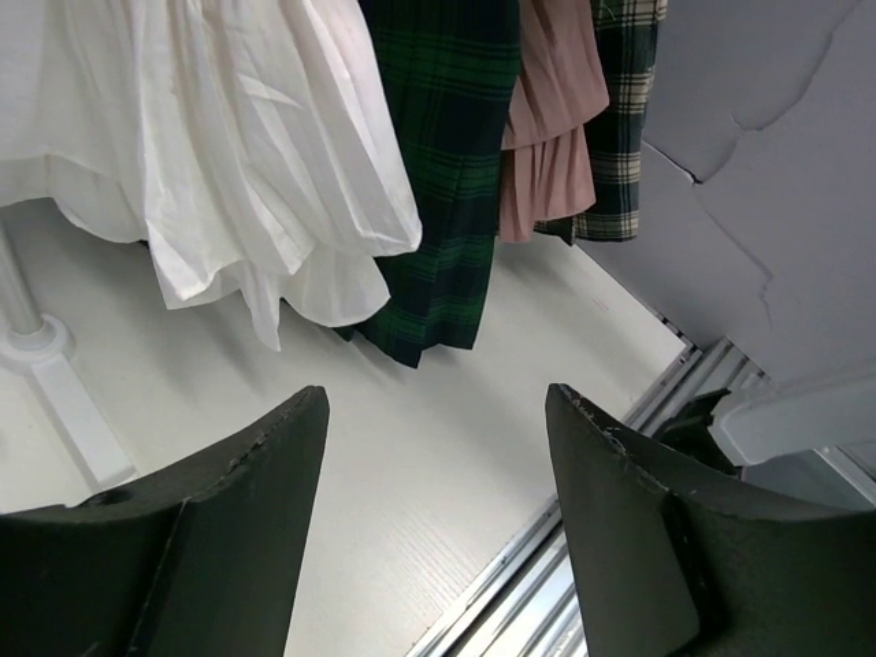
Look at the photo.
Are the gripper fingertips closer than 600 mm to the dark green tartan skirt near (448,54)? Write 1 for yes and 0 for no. 1
